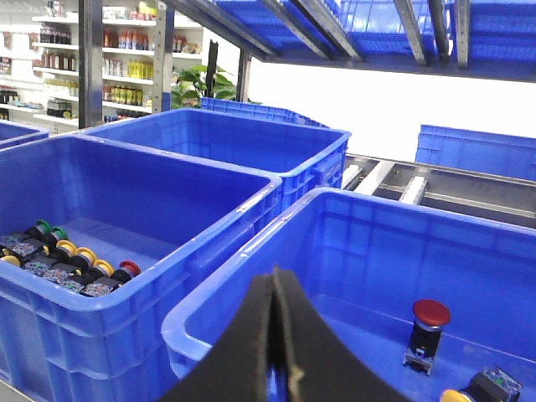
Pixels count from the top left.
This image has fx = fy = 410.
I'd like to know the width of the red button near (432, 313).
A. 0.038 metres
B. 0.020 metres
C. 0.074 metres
A.
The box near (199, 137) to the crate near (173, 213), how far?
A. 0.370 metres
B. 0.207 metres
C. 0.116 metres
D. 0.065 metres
A.
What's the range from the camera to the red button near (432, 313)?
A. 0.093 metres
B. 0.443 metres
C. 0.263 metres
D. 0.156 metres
B.
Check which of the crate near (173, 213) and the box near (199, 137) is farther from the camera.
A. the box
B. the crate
A.
